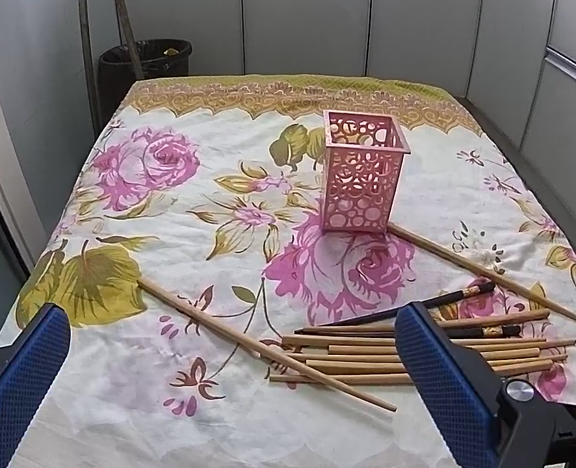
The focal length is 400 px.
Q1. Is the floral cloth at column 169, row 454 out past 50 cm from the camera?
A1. No.

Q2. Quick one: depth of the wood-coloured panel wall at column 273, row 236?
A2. I'd need a view that shows the wood-coloured panel wall, and this one doesn't.

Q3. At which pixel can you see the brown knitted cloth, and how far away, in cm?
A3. I can't spot any brown knitted cloth.

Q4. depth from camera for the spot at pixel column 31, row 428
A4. Its depth is about 22 cm.

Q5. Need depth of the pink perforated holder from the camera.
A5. About 36 cm.

